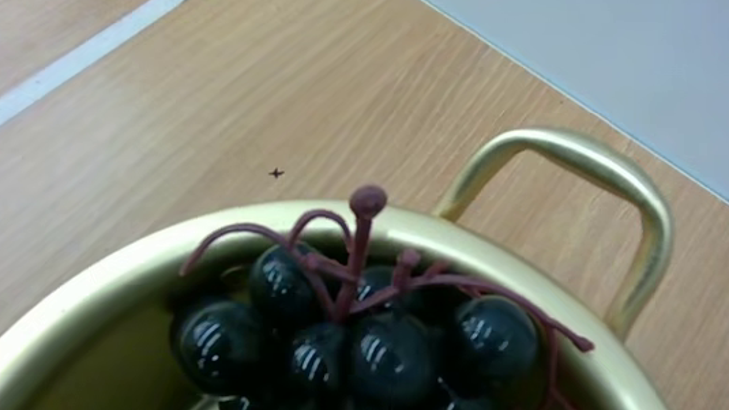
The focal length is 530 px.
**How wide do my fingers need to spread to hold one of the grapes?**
17 mm

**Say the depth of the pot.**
115 mm

